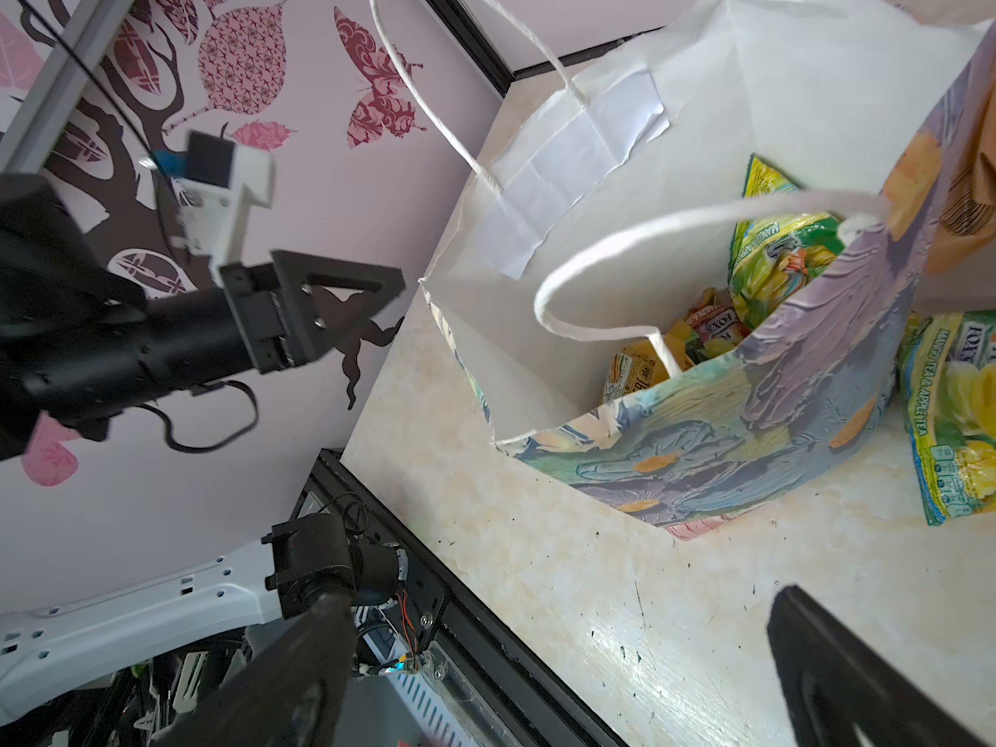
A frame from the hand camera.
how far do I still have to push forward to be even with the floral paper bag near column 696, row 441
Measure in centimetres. 8cm
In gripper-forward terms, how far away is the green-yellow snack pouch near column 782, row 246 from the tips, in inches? 8in
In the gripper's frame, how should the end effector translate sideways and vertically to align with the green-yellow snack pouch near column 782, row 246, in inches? right: 6in, up: 1in
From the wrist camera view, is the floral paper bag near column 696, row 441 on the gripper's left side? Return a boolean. false
